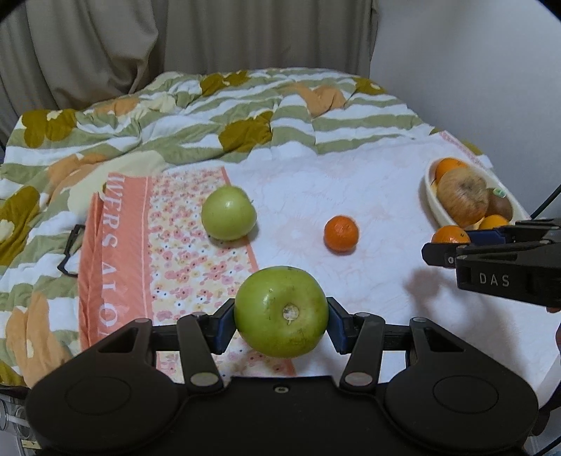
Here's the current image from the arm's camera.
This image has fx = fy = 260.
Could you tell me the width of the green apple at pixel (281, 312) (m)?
0.047 m.

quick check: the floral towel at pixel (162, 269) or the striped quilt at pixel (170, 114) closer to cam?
The floral towel.

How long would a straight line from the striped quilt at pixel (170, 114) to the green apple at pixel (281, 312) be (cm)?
82.7 cm.

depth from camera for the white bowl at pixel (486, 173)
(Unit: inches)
13.0 in.

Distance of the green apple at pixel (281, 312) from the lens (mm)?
122 mm.

